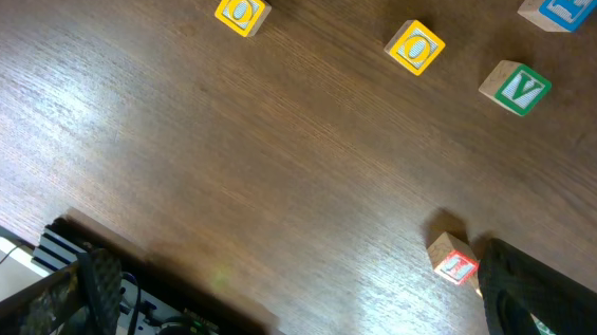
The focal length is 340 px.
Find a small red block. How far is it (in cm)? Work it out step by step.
Pixel: (453, 261)
Edges: (440, 276), (463, 242)
Size in pixels = sqrt((463 - 440)**2 + (276 - 242)**2) = 41 px
Real size ~ 3.9 cm
Distance from the camera = focal length * real size / size in pixels = 340 * 3.9 / 41 = 32.3 cm
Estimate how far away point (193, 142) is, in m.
0.340
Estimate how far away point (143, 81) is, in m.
0.327
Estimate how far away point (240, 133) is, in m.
0.330
